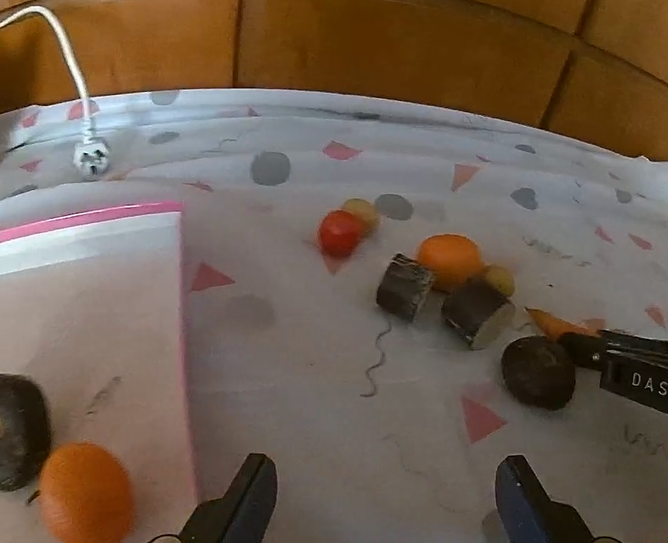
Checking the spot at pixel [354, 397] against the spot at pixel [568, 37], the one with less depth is the spot at pixel [354, 397].
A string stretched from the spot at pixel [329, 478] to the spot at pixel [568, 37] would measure 54.3 centimetres.
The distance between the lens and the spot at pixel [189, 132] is 38.4 centimetres.
